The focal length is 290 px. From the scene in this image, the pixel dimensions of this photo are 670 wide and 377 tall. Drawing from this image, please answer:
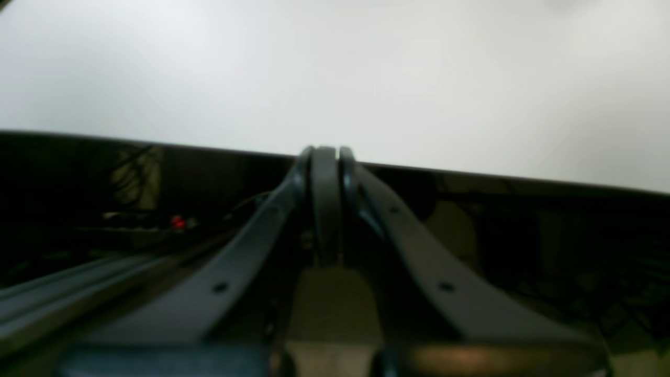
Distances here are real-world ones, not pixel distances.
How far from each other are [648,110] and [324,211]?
218 mm

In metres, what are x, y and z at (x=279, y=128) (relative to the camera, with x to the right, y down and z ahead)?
(-0.030, -0.032, 0.153)

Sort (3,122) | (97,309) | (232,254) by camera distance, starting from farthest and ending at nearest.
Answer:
1. (97,309)
2. (3,122)
3. (232,254)

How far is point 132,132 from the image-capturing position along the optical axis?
0.146 meters

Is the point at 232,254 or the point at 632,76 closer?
the point at 232,254

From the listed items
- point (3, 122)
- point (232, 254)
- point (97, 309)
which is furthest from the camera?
point (97, 309)

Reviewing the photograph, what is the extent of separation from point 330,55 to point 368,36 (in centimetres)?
2.4

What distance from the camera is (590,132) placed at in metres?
0.168

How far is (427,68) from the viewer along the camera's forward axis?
0.160 metres

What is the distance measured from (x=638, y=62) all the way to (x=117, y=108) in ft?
0.983

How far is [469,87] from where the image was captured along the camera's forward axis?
16.2 centimetres

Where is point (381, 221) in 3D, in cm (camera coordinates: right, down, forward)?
(1.3, 0.9, 8.0)

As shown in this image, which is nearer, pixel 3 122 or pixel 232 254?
pixel 232 254

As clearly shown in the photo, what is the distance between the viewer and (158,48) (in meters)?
0.147

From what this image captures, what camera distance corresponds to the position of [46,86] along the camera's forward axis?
0.465 feet

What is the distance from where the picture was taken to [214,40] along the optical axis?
5.89 inches

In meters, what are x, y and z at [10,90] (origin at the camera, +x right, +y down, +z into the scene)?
(-0.163, -0.049, 0.140)

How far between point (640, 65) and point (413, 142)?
0.153 m

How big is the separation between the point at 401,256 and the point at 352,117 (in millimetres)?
105

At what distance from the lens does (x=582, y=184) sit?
6.66 inches

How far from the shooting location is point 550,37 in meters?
0.167

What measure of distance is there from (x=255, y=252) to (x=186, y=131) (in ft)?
0.357
